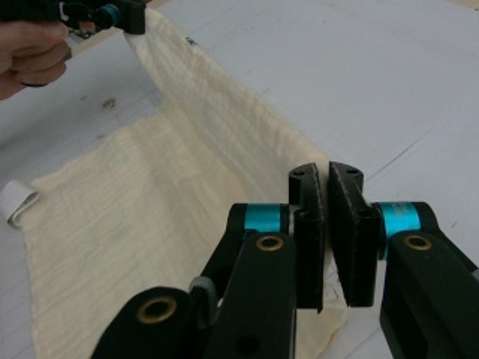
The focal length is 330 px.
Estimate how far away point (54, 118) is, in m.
0.393
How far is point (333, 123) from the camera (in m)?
0.266
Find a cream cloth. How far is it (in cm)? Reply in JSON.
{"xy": [124, 222], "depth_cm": 26.5}
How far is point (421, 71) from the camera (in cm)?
27.5
